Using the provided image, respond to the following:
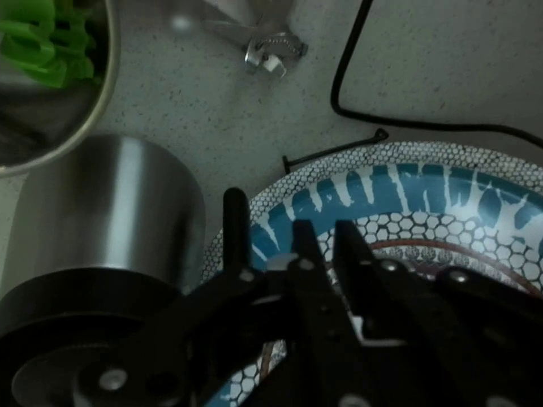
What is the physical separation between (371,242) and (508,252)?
0.115 metres

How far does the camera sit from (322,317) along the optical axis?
9.6 centimetres

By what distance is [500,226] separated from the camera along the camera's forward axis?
1.209 ft

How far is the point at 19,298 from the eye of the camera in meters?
0.220

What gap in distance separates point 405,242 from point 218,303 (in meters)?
0.292

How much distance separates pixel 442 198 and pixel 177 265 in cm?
24.0

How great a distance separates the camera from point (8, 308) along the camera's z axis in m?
0.219

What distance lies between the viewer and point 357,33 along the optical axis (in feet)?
1.058

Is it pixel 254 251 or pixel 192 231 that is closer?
pixel 192 231

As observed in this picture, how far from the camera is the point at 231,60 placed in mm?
315

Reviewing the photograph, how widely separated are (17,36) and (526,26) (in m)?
0.373

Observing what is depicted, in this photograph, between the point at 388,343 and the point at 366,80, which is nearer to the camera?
the point at 388,343

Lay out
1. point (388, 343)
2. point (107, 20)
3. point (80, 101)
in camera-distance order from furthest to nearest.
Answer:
point (80, 101), point (107, 20), point (388, 343)

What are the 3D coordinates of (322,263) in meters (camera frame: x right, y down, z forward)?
(0.016, 0.019, 0.131)

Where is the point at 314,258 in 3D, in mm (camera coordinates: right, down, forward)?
(13, 18, 133)

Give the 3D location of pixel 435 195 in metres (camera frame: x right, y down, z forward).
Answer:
(0.145, -0.007, 0.377)

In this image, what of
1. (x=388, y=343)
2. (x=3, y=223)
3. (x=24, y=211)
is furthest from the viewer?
(x=3, y=223)

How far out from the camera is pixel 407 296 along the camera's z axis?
10.8 centimetres

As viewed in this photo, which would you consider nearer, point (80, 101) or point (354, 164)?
point (80, 101)

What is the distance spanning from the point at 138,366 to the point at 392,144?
333mm

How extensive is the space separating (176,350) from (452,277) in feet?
0.265

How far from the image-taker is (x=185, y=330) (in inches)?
3.76

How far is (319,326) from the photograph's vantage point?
0.304 ft
